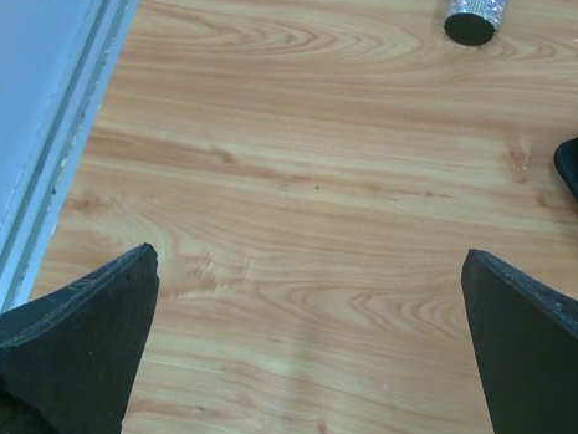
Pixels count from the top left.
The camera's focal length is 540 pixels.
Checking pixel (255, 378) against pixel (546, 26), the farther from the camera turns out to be pixel (546, 26).
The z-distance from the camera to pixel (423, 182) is 37 cm.
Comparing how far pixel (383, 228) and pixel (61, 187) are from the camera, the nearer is pixel (383, 228).
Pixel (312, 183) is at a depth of 38 cm.
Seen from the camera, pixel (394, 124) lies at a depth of 39 cm.
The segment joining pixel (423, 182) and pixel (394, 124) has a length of 5 cm.
